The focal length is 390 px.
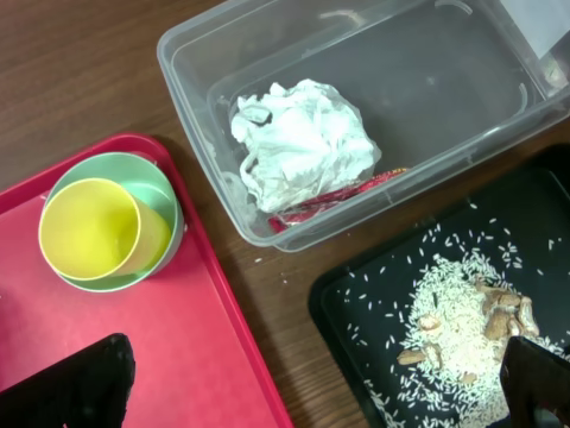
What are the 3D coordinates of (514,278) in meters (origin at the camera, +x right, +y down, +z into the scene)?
(0.203, 0.057, 0.323)

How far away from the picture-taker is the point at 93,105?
1.359 ft

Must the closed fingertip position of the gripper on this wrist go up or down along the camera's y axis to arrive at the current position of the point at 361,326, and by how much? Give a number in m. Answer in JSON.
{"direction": "down", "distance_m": 0.064}

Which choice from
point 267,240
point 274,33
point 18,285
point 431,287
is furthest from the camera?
point 18,285

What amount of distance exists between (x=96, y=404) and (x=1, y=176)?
1.372ft

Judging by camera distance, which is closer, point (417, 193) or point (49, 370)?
point (49, 370)

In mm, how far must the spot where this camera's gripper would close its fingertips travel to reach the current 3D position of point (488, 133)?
226

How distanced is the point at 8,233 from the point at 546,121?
0.526 meters

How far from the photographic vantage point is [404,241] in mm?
343

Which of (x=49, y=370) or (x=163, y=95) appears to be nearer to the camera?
(x=49, y=370)

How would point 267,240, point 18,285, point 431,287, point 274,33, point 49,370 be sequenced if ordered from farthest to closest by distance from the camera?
1. point 18,285
2. point 274,33
3. point 431,287
4. point 267,240
5. point 49,370

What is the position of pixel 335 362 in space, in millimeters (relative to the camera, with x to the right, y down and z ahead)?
(44, 127, 327)

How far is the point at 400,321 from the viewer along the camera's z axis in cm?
33.1

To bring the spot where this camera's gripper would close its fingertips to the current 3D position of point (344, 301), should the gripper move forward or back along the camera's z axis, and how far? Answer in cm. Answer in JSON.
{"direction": "forward", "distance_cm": 24.6}

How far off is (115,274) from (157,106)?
0.190 meters

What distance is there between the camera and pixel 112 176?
1.204ft

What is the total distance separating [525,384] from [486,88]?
1.147 feet

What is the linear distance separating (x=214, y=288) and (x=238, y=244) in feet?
0.148

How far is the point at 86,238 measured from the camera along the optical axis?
325mm

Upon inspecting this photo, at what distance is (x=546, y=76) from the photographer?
0.339 meters

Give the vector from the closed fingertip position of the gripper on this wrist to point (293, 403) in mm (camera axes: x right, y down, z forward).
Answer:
(0, 130, 239)

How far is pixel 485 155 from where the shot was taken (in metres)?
0.341

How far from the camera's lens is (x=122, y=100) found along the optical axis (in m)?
0.411

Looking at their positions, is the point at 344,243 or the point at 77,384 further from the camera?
the point at 344,243

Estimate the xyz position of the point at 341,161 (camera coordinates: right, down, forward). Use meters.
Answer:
(0.048, -0.045, 0.325)

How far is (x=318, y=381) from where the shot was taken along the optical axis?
33.4 centimetres

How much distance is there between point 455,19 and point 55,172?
42.4cm
